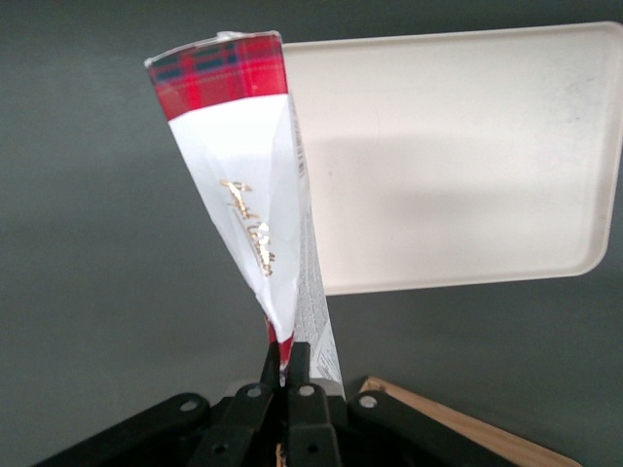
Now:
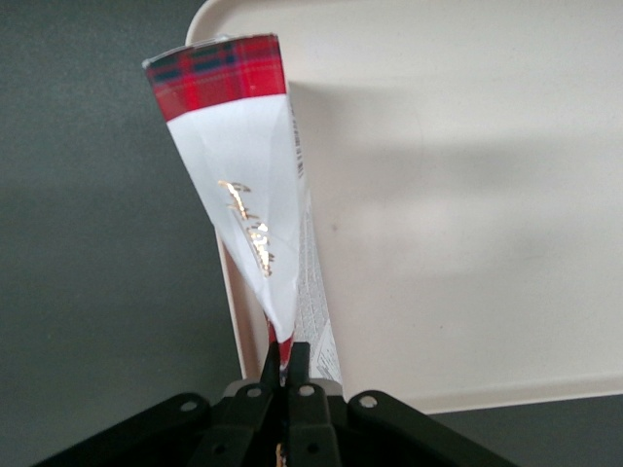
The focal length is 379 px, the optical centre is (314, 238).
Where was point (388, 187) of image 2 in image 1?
[360, 152]
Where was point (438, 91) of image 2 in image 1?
[387, 100]
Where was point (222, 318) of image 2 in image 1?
hidden
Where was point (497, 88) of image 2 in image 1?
[419, 99]
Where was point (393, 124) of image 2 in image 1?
[363, 116]
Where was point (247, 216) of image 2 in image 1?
moved
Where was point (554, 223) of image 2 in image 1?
[455, 176]
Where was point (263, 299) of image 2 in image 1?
moved
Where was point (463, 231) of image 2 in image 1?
[403, 179]
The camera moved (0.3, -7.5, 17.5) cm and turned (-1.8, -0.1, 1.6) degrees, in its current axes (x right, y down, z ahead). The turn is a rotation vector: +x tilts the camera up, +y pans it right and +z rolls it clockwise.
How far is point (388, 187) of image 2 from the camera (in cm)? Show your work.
Match in image 1: (360, 152)
Lens distortion: small
With the camera's turn undone = (360, 152) rotated by (1.8, 0.1, -1.6) degrees = (358, 138)
Disparity in y = 138 - 187 = -49 px
Pixels from centre = 138 - 238 = -100 px
Depth = (focal length × move down - pixels from centre × move ahead) / disparity = (379 × (-7.5) - (-100) × 17.5) / (-49) = (-2842.5 - (-1750)) / (-49) = -1092.5 / (-49) = 22.3 cm
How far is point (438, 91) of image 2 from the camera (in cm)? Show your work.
Match in image 1: (387, 100)
Lens distortion: small
With the camera's turn undone = (387, 100) rotated by (1.8, 0.1, -1.6) degrees = (384, 84)
Disparity in x = 384 - 438 = -54 px
Pixels from centre = 384 - 314 = 70 px
Depth = (focal length × move right - pixels from centre × move ahead) / disparity = (379 × 0.3 - 70 × 17.5) / (-54) = (113.7 - 1225) / (-54) = -1111.3 / (-54) = 20.6 cm
